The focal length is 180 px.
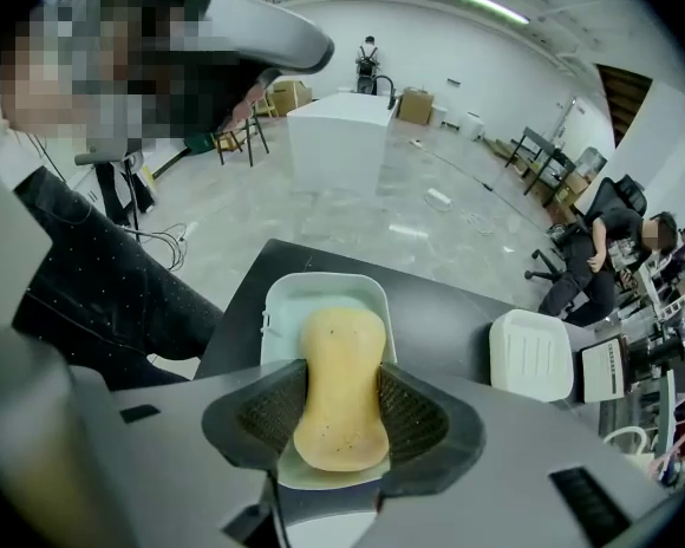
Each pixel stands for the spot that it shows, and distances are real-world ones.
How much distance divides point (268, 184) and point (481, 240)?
1.924 m

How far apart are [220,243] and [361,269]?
1.337 metres

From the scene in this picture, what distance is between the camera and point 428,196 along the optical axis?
1493 mm

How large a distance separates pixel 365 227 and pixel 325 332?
1211mm

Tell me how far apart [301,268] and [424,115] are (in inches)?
175.25

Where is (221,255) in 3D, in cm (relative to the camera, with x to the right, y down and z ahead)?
(-82.2, -12.5, 108.2)

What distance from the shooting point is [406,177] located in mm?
1641

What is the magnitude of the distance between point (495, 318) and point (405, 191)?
1636 mm

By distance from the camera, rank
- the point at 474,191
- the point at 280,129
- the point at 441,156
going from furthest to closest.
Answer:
the point at 280,129 → the point at 441,156 → the point at 474,191

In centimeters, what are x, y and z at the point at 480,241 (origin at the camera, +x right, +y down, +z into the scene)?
(112.7, -26.8, 124.4)

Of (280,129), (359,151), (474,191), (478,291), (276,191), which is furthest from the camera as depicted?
(280,129)

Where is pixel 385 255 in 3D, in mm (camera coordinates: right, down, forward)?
(277, -118, 1127)

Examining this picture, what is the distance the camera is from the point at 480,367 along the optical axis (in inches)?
4.56

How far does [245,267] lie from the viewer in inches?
41.01

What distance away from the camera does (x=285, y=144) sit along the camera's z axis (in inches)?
77.96

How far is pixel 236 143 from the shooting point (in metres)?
1.820

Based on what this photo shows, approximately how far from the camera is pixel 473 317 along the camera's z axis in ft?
0.453

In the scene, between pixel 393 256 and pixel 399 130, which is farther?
pixel 399 130

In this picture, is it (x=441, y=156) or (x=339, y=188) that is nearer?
(x=339, y=188)

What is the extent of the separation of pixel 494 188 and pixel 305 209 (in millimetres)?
2362

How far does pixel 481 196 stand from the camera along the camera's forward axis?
63.37 inches

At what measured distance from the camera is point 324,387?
95 mm
